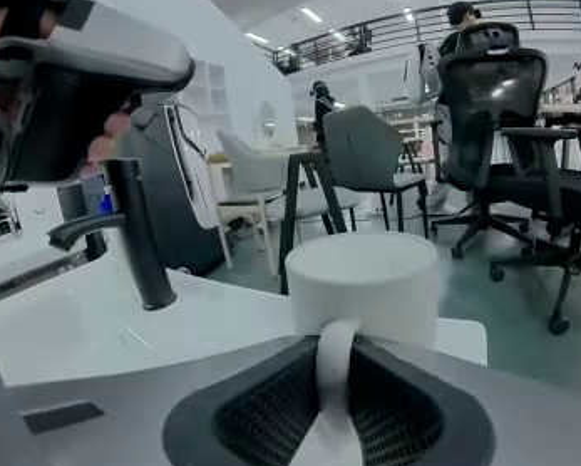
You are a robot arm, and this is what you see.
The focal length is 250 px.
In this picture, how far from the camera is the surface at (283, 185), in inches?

33.7

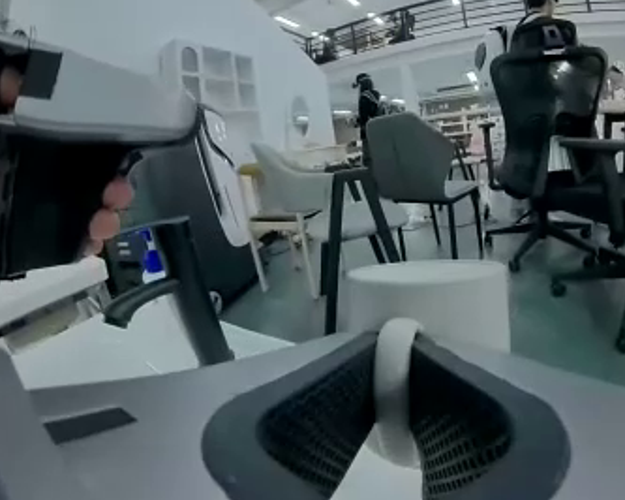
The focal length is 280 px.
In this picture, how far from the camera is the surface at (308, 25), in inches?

252.6

